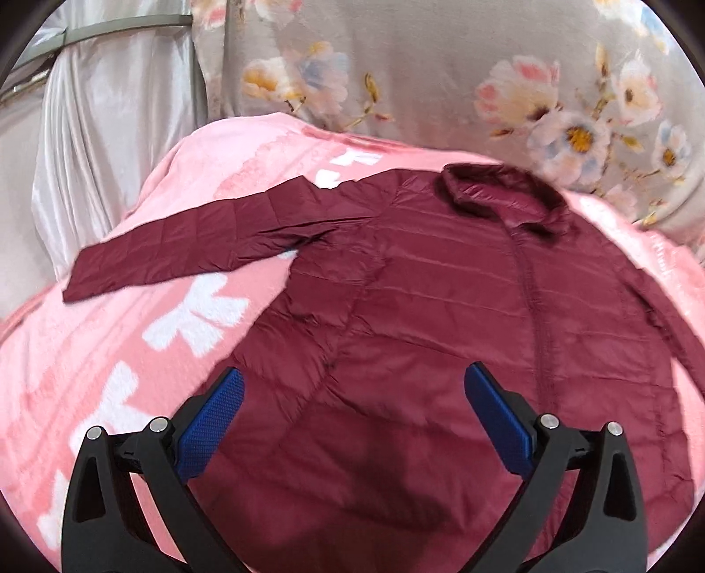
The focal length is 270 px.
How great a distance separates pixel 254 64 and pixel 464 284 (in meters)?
0.661

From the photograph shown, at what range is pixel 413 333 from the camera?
20.8cm

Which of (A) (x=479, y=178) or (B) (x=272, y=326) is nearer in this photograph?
(B) (x=272, y=326)

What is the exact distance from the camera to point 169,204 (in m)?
0.389

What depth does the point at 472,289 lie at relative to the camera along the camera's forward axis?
0.810ft

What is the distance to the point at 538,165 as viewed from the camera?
471mm

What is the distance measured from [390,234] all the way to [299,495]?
28.1 cm

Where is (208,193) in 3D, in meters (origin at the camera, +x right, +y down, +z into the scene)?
(-0.245, -0.157, 0.396)

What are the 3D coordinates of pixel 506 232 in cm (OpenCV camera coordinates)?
(22.3, -7.8, 34.2)

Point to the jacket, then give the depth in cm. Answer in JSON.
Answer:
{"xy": [441, 331], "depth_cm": 20.9}

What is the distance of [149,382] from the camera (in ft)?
0.587

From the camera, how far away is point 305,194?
373 millimetres

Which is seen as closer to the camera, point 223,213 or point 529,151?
point 223,213

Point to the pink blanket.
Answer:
(110,352)

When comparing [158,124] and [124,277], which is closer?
[124,277]

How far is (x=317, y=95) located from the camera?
1.685ft

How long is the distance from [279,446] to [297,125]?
65.7 cm

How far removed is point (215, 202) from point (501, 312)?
423 mm

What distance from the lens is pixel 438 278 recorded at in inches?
10.19
